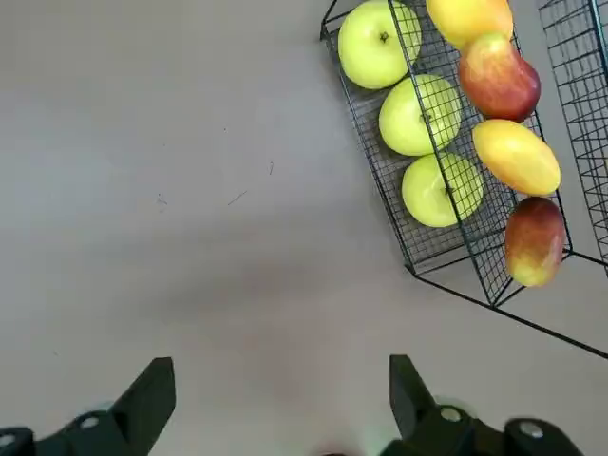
depth of the shelf at [457, 256]
A rough figure will do.

Its depth is about 61 cm.

In this picture, how far from the camera is the spot at [117, 171]? A rough figure will do.

About 60 cm.

Is the spot at [320, 254] farther from the camera than the spot at [527, 161]?

yes

So how far away from us is the spot at [31, 167] in this picture? A rough figure will do.

60 cm from the camera.

